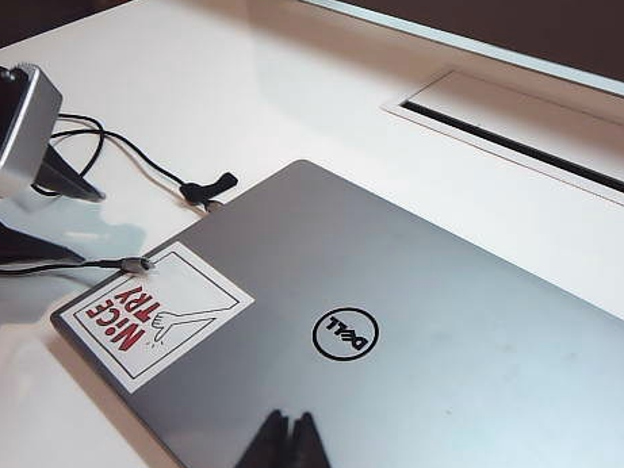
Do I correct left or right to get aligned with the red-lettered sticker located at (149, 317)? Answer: left
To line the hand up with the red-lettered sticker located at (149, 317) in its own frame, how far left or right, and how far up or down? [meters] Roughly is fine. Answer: 0.12m to the left, 0.19m down
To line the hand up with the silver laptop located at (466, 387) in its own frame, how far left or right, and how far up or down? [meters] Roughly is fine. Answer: 0.07m to the right, 0.18m down
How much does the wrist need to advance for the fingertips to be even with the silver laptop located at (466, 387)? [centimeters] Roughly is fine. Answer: approximately 17cm
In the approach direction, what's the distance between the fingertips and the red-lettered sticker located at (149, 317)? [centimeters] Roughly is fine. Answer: approximately 23cm
